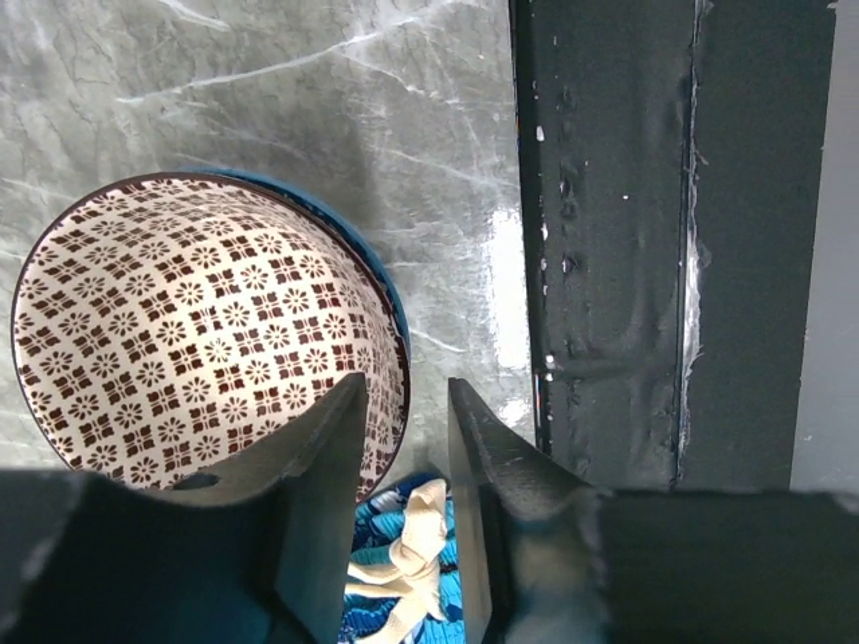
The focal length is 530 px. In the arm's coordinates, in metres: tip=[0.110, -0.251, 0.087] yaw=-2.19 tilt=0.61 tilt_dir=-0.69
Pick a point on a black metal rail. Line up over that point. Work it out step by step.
Black metal rail: pixel (631, 242)
Spot straight below the gripper: (406, 317)
Gap right in the image ≈ 0.094 m
Gap up in the image ≈ 0.034 m
Image right, in the arm's axes = (cos(yaw), sin(yaw)) = (cos(-2.19), sin(-2.19)) = (-0.580, -0.814)
Image up, in the arm's axes = (-sin(yaw), cos(yaw)) = (0.814, -0.580)
Move = gap right * image right + gap up * image up = 0.094 * (-0.580, -0.814) + 0.034 * (0.814, -0.580) = (-0.027, -0.096) m
Goal = tip + move = (0.110, -0.251) + (-0.027, -0.096) = (0.083, -0.347) m
Distance to move = sqrt((-0.027)^2 + (-0.096)^2) = 0.100 m
Lined up to begin with (within 0.02 m)? 0.100 >= 0.02, so no
